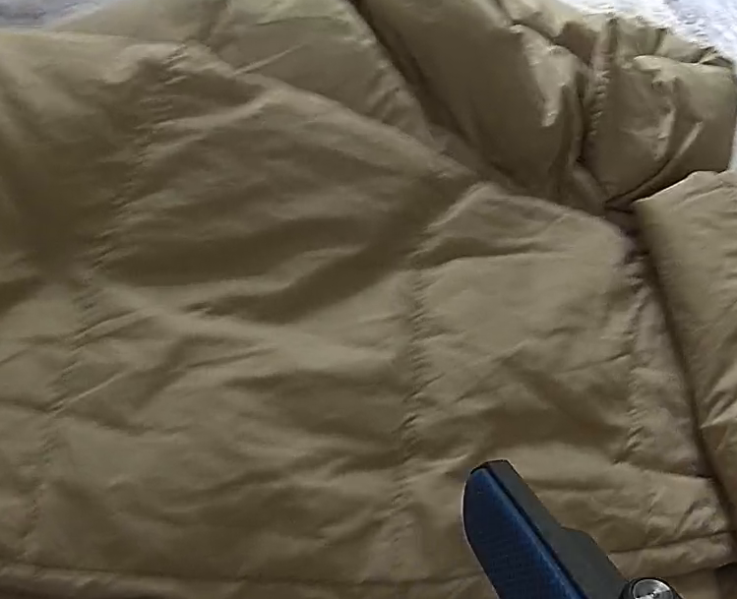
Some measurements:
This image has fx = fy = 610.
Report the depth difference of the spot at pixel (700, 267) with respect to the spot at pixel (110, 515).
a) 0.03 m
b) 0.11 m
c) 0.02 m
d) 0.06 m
b
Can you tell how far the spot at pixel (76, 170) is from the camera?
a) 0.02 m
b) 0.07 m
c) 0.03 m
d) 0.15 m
d
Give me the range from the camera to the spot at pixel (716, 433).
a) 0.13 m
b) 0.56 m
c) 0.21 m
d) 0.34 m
c
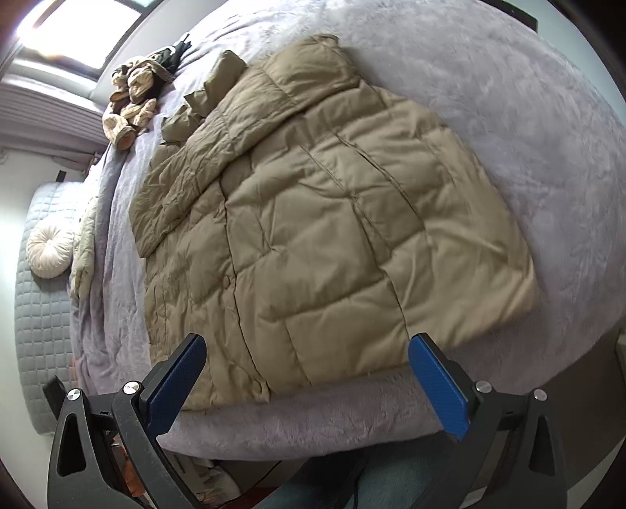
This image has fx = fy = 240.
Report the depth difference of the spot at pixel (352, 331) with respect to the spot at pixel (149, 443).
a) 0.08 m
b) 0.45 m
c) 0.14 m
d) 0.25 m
c
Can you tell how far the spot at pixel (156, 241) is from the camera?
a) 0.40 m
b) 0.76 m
a
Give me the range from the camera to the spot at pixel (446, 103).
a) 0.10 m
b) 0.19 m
b
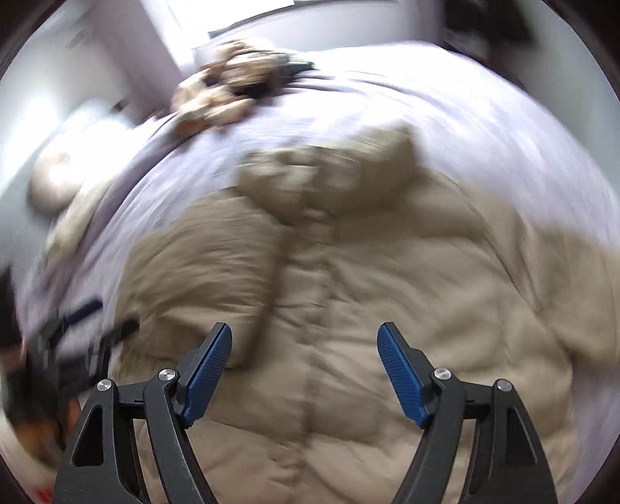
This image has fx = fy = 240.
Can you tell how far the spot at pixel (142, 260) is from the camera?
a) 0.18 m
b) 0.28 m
b
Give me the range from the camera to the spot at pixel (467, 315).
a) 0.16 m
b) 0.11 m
a
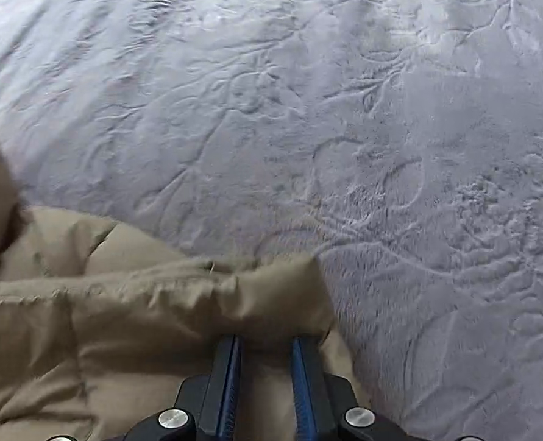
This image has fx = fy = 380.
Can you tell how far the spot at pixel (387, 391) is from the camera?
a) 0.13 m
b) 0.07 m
a
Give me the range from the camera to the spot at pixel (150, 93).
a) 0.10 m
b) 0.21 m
b
